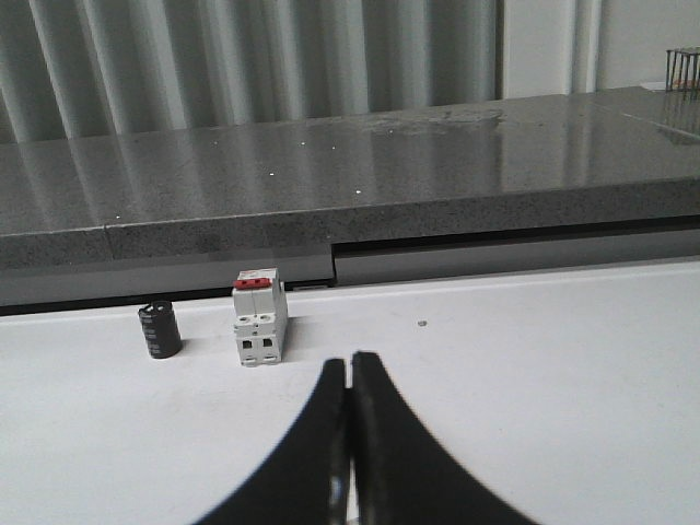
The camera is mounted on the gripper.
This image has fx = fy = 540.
What's the camera's distance to pixel x=416, y=462?
A: 4.2 centimeters
B: 7.4 centimeters
C: 2.3 centimeters

B

Report the depth value at pixel x=592, y=316.
A: 49.8 centimeters
B: 27.6 centimeters
C: 15.3 centimeters
D: 8.5 centimeters

A

How far back from the lens is pixel x=284, y=237?
A: 38.5 centimeters
B: 82.5 centimeters
C: 56.4 centimeters

C

